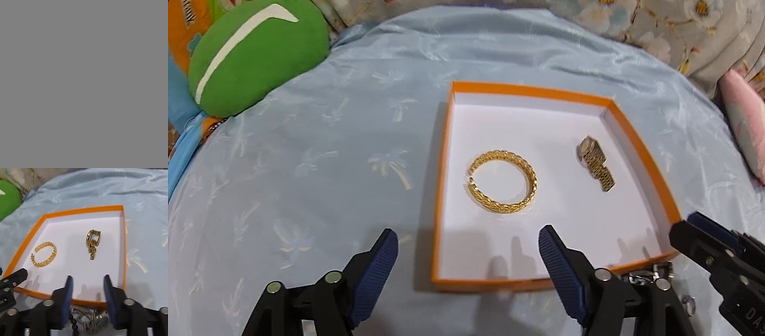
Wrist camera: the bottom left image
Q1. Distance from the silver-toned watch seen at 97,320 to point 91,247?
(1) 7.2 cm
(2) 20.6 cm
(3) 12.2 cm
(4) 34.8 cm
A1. 3

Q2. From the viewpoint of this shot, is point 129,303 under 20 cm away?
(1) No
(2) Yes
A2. 2

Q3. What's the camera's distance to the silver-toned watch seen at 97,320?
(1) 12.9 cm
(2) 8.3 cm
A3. 1

